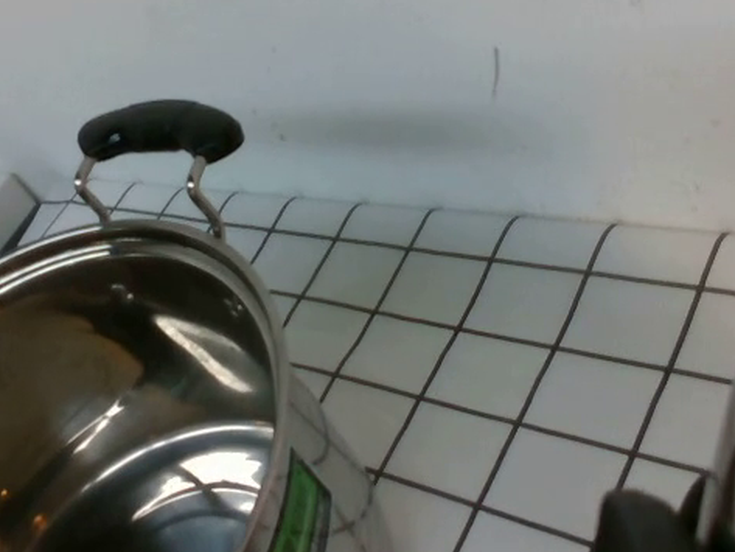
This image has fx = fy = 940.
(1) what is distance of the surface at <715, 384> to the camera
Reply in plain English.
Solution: Estimated at 39.0 cm.
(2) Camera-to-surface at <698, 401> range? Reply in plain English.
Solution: Around 38.7 cm.
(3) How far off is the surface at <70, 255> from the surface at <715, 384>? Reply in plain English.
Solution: They're about 27.0 cm apart.
